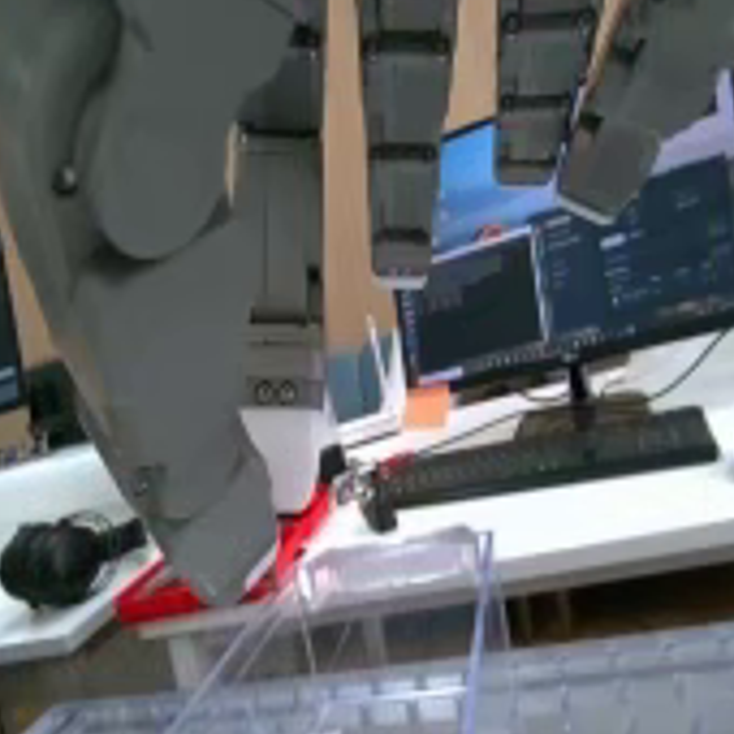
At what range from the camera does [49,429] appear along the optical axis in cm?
119.7

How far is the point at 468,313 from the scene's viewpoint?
0.99 meters

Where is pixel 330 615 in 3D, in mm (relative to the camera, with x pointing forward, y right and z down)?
(300, -19, 96)

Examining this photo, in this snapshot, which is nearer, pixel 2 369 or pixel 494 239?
pixel 494 239

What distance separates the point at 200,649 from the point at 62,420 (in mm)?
675

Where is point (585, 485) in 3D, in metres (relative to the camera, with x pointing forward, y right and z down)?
(0.708, 0.263, 0.108)

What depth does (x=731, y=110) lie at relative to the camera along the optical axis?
83.0 centimetres

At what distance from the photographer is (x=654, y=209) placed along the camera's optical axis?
872 millimetres

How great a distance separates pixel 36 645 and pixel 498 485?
23.96 inches

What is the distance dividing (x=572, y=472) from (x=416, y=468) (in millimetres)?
262

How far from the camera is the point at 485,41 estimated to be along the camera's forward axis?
8.413 ft

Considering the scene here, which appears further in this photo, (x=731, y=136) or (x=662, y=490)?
(x=731, y=136)

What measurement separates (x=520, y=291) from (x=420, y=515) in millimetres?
346

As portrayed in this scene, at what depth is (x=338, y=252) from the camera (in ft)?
9.21

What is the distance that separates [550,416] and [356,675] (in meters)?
0.74

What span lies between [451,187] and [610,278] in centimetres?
28.0

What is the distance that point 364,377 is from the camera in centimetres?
244.7

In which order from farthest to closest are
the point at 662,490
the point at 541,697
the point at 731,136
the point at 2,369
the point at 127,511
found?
1. the point at 2,369
2. the point at 127,511
3. the point at 731,136
4. the point at 662,490
5. the point at 541,697

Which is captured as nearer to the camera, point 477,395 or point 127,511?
point 127,511

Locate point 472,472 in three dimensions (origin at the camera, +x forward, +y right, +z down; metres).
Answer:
(0.818, 0.147, 0.111)

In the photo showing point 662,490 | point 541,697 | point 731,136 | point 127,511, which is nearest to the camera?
point 541,697

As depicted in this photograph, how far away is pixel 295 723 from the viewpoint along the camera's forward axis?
277 mm

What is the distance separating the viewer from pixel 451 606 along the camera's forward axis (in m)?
0.29
